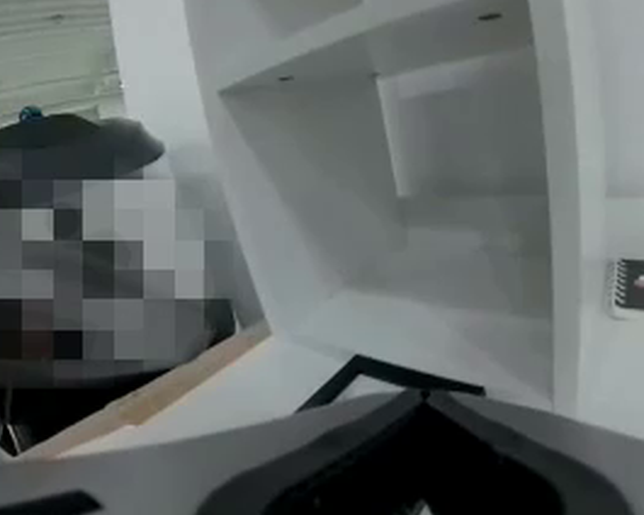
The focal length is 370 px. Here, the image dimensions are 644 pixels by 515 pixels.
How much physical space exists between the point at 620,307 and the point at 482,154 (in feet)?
0.80

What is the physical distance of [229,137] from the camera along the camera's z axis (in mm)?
313

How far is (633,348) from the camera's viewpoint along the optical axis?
207 mm

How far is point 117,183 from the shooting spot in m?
0.62

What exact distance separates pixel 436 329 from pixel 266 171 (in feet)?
0.68

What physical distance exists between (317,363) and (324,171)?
194 millimetres

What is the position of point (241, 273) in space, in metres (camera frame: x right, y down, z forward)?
(-0.212, 0.042, 1.001)

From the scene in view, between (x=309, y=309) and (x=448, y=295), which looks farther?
(x=309, y=309)

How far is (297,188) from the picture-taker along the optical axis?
1.200 feet

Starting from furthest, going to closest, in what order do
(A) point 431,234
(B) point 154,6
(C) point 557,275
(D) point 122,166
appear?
(B) point 154,6 → (D) point 122,166 → (A) point 431,234 → (C) point 557,275

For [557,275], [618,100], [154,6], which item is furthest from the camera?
[154,6]

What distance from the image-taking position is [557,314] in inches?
6.36

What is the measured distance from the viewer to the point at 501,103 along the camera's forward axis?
35.9cm

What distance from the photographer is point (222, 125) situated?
308 millimetres

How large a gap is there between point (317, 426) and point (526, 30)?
27.3 cm

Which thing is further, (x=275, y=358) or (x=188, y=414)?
(x=275, y=358)

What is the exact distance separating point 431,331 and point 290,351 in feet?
0.45

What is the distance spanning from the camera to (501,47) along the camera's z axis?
0.27 meters

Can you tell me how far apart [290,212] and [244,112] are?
0.10 m

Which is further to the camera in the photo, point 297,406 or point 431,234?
point 431,234

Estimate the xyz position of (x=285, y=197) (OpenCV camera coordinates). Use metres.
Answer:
(-0.036, -0.057, 0.359)

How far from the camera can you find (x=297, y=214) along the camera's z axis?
37.1 cm

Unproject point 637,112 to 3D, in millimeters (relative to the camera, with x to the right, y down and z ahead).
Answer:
(307, -144, 256)
